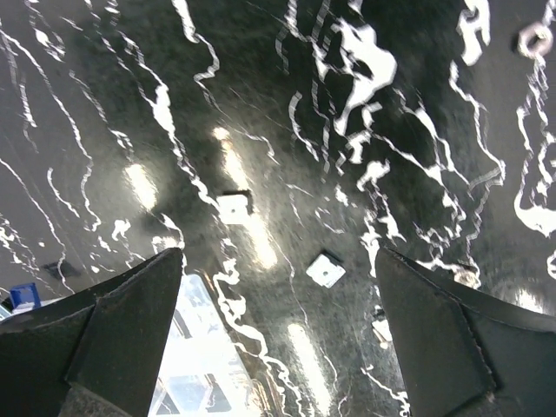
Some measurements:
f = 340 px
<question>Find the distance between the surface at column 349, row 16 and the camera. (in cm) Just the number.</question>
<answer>17.4</answer>
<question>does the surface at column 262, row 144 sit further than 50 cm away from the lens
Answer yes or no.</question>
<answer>no</answer>
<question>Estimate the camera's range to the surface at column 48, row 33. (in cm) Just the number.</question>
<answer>20.5</answer>
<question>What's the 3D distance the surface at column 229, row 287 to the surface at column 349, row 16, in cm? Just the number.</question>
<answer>20.0</answer>
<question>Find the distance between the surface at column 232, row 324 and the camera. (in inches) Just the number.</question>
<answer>11.1</answer>
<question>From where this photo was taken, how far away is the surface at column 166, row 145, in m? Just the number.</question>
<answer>0.223</answer>
